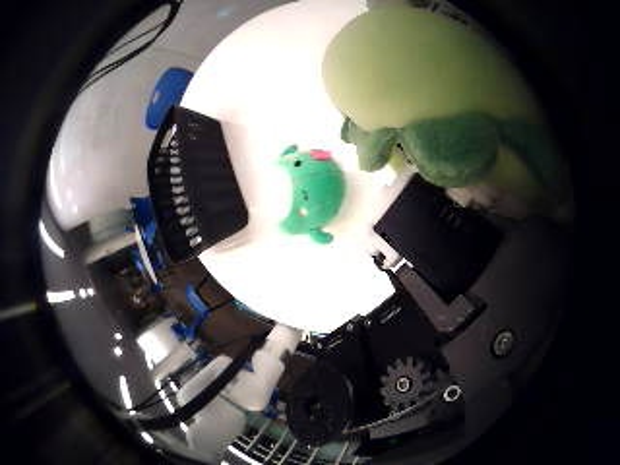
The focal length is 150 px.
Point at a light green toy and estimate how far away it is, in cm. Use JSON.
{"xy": [316, 179], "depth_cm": 16.9}
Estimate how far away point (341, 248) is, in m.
0.272
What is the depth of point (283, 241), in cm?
31.8
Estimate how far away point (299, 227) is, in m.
0.201
